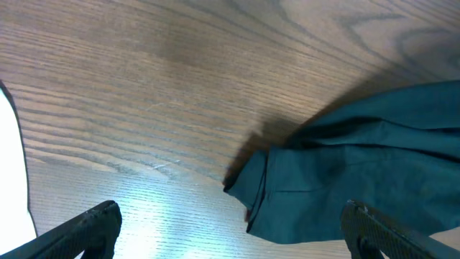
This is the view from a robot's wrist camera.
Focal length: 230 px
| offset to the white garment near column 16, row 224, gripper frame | Left: 232 millimetres, then down: 130 millimetres, then forward: 109 millimetres |
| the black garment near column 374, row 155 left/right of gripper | Right |
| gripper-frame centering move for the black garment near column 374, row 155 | Right: 203 millimetres, then down: 104 millimetres |
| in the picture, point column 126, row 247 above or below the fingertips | Below |
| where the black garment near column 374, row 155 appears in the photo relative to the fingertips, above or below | Above |
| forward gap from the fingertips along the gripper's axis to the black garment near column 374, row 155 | 209 millimetres |
